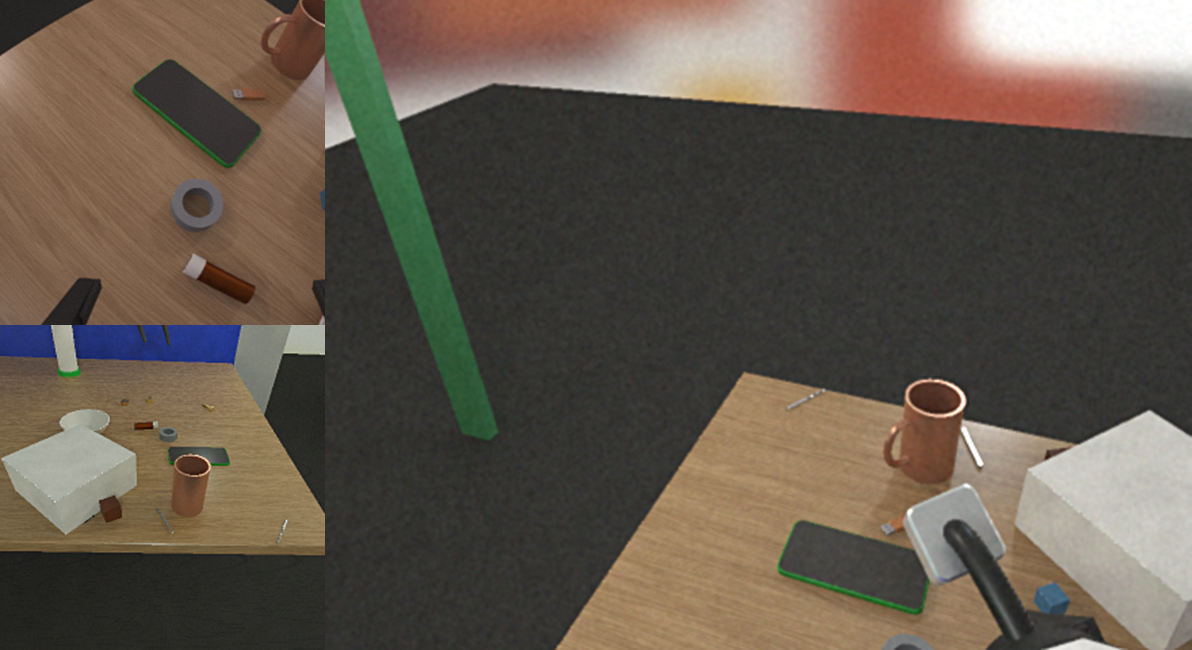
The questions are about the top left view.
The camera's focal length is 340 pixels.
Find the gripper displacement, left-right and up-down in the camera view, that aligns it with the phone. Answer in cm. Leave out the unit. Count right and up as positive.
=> [-1.2, 1.5]
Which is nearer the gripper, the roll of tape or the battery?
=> battery
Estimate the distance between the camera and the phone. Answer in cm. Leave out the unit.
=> 40.0
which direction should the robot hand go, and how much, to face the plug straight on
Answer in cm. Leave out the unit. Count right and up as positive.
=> [5.4, 3.2]
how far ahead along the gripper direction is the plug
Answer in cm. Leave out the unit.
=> 34.0
